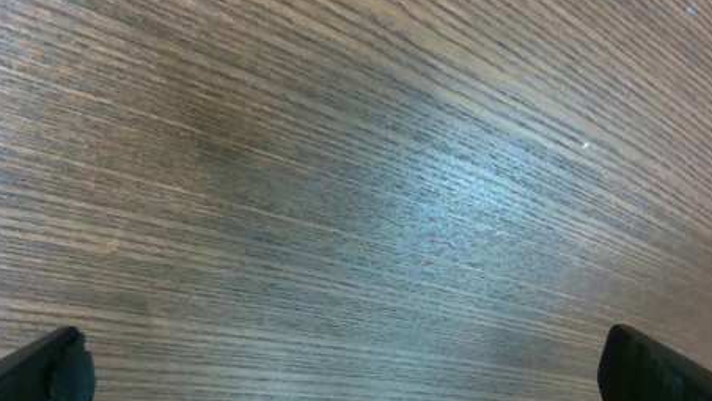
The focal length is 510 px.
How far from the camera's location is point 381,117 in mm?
139

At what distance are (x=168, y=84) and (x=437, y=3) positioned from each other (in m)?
0.073

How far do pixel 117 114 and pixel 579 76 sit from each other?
5.46 inches

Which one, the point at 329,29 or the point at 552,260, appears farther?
the point at 552,260

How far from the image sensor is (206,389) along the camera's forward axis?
0.144 metres

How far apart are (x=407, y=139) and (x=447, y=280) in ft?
0.172

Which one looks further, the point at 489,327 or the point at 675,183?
the point at 675,183

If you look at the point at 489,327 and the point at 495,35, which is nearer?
the point at 495,35

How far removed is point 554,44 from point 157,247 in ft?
0.424

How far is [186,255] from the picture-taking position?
0.420ft

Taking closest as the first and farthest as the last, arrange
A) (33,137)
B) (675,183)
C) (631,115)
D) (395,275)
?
(33,137), (395,275), (631,115), (675,183)

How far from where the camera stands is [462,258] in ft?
0.556

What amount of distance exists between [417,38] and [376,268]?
68 millimetres

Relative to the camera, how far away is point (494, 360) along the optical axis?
19.4 centimetres

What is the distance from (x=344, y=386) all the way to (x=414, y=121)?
0.087 meters

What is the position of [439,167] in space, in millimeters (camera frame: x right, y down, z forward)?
(25, -10, 153)

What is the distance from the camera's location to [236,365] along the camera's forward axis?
14.5cm

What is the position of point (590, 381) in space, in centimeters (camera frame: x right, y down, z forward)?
(10.2, 7.9, 22.7)

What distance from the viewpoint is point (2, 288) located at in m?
0.112

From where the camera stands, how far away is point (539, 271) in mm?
189

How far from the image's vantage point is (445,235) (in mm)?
163

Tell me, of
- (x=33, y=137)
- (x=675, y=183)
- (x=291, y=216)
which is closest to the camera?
(x=33, y=137)

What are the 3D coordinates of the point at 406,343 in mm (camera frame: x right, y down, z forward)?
(17, 47, 171)
